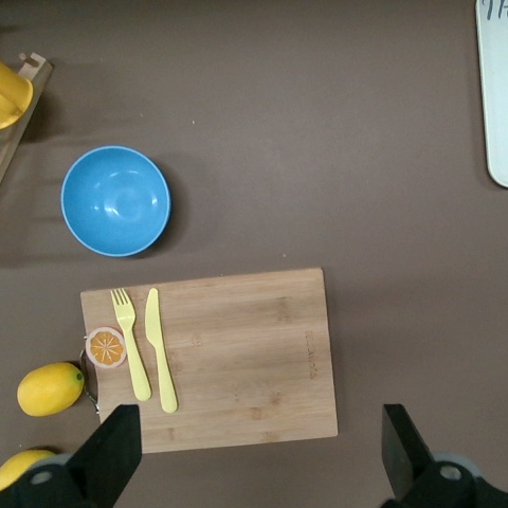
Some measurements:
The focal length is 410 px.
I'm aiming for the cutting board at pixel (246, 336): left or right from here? From what I can see, left.
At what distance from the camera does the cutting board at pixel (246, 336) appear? The depth is 55.6 cm.
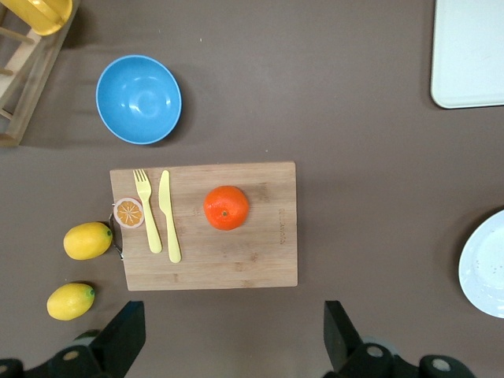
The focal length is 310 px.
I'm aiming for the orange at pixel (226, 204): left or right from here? From what I can see, left.
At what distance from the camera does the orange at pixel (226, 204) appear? The depth is 49.3 cm.
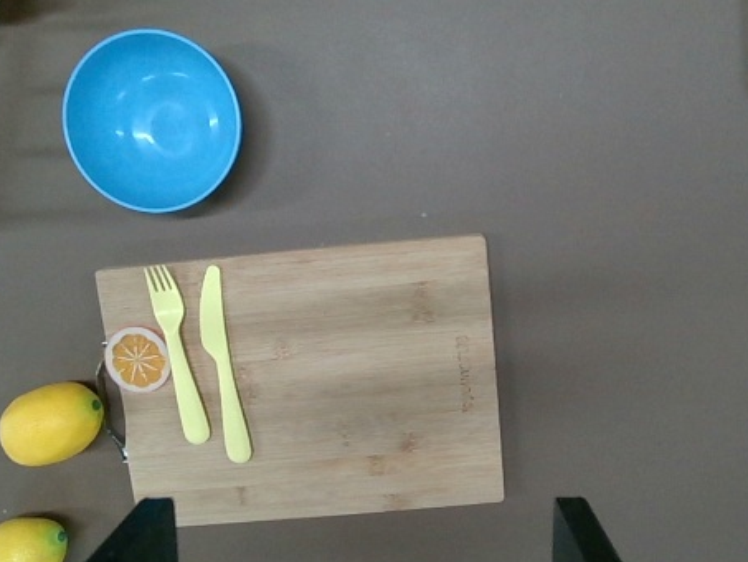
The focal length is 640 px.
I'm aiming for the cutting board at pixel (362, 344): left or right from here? From what I can see, left.
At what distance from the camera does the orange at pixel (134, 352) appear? The depth is 54.4 cm.
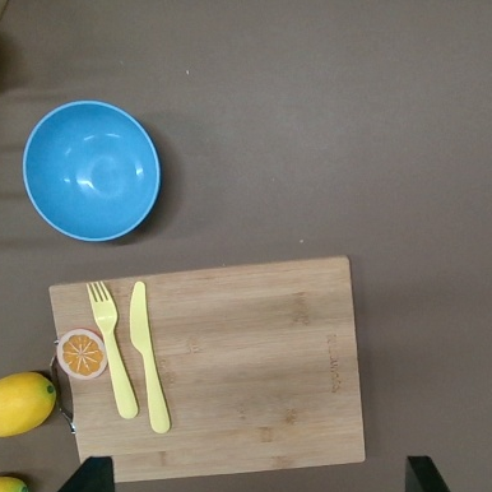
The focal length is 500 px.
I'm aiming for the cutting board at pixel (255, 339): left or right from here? From what I can see, left.
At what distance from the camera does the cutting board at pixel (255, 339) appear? The depth is 54.5 cm.
